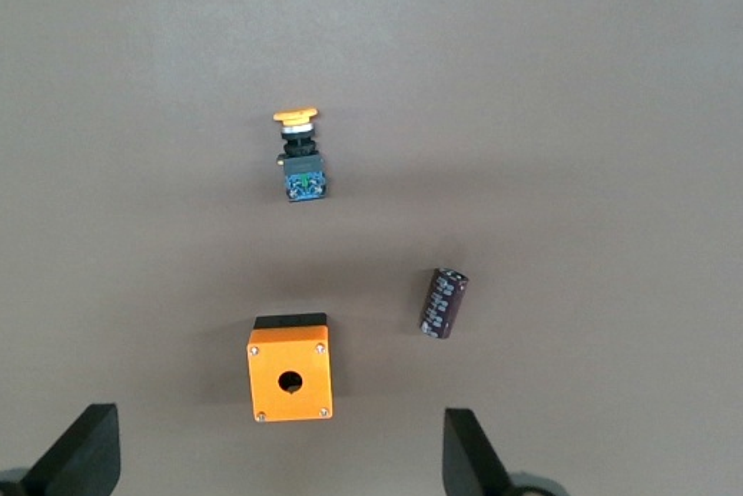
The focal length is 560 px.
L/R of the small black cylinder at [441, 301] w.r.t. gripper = Right.
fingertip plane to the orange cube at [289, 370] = 321 millimetres.
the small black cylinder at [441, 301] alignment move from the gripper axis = Right: 125 millimetres / down: 57 millimetres.
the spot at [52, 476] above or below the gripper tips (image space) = Below.
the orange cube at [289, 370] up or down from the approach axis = Down.
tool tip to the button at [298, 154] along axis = 337 millimetres.
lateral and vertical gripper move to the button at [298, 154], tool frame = Left: 8 millimetres / up: 79 millimetres.
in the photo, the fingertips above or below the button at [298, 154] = Below.
